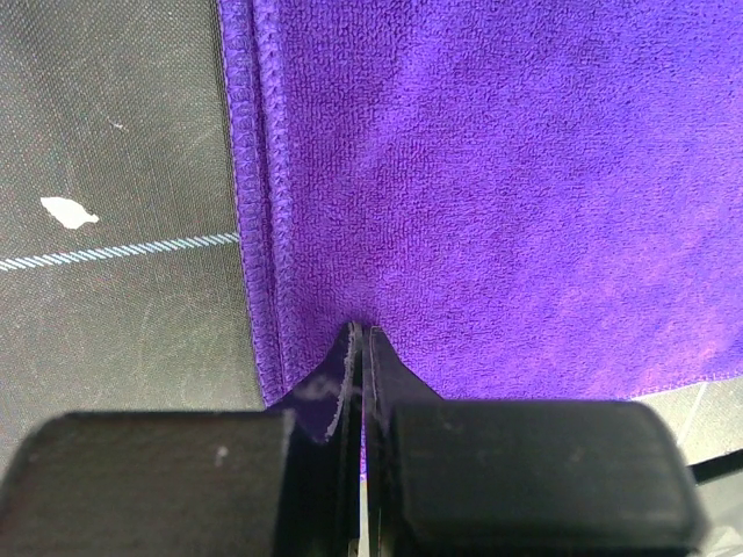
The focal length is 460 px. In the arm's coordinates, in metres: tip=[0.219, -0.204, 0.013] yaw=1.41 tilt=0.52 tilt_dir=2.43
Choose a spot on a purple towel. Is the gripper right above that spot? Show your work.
Purple towel: at (502, 182)
Spot straight below the gripper: (360, 332)
Gap right in the image: about 0.044 m
Gap up in the image: about 0.049 m
Image right, in the arm's axes = (cos(yaw), sin(yaw)) = (cos(1.41), sin(1.41)) = (0.160, 0.987)
Image up, in the arm's axes = (-sin(yaw), cos(yaw)) = (-0.987, 0.160)
Move = gap right * image right + gap up * image up = 0.044 * (0.160, 0.987) + 0.049 * (-0.987, 0.160) = (-0.041, 0.051) m
New position = tip + move = (0.219, -0.204) + (-0.041, 0.051) = (0.178, -0.153) m
Length of the move = sqrt((-0.041)^2 + 0.051^2) = 0.065 m
Lined up (within 0.02 m)? 0.065 >= 0.02, so no
